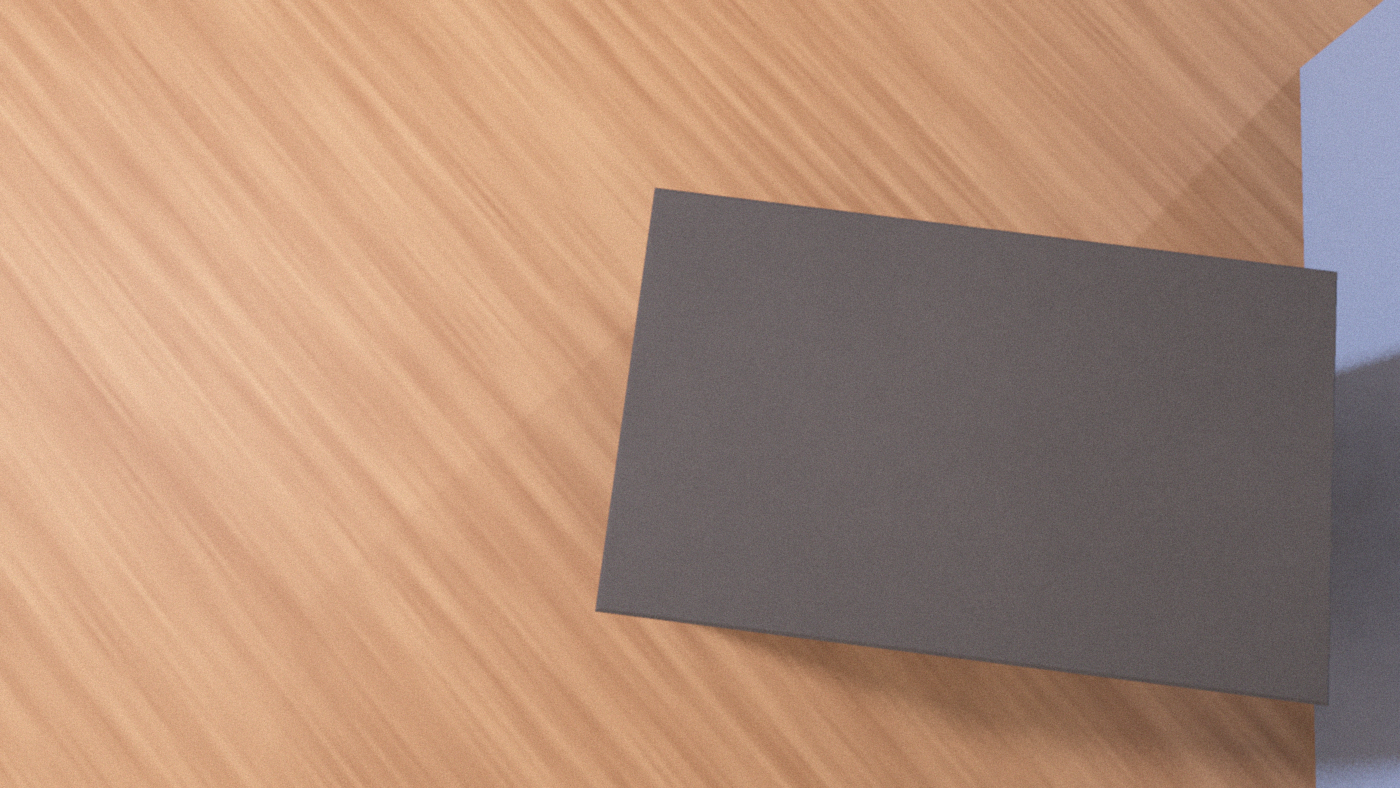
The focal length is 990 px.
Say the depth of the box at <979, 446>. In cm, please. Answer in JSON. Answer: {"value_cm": 19.0}
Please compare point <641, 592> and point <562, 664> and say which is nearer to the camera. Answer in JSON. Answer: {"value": "point <641, 592>"}
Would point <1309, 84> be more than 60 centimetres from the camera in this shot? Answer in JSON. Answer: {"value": false}
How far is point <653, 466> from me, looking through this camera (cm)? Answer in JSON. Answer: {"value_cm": 18.9}
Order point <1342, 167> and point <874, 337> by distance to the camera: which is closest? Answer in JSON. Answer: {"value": "point <874, 337>"}
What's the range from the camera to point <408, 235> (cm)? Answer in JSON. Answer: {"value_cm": 28.3}
